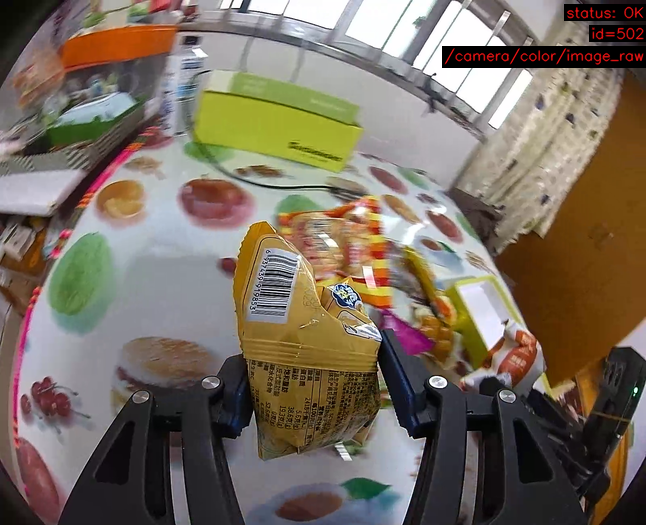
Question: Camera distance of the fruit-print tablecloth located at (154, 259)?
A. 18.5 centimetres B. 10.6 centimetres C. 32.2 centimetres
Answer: A

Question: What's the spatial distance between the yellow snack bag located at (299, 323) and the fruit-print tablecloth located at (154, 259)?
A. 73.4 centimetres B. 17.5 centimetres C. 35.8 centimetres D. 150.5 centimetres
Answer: B

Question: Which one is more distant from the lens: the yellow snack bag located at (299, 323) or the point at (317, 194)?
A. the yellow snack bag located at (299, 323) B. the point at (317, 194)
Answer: B

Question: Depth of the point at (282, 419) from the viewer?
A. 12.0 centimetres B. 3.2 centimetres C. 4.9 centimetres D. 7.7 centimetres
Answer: D

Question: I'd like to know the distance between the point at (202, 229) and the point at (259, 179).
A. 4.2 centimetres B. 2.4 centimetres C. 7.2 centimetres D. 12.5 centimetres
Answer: D

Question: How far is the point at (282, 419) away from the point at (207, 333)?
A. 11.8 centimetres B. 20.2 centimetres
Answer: A

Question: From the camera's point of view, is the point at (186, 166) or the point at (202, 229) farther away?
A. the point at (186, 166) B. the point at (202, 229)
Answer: A

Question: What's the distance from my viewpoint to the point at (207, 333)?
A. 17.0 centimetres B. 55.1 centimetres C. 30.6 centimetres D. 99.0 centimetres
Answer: A

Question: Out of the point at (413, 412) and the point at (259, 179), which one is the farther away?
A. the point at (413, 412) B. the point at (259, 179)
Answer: B

